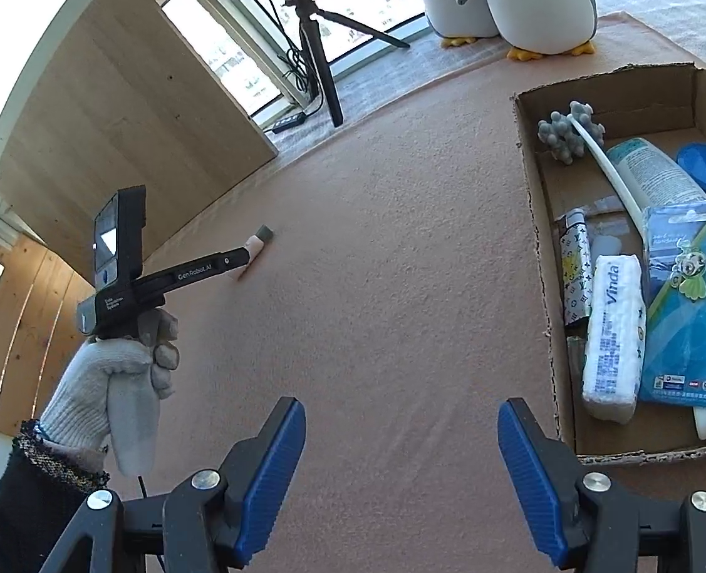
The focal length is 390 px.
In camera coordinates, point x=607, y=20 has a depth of 32.5 cm.
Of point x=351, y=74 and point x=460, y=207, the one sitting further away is point x=351, y=74.
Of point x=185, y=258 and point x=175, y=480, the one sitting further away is point x=185, y=258.
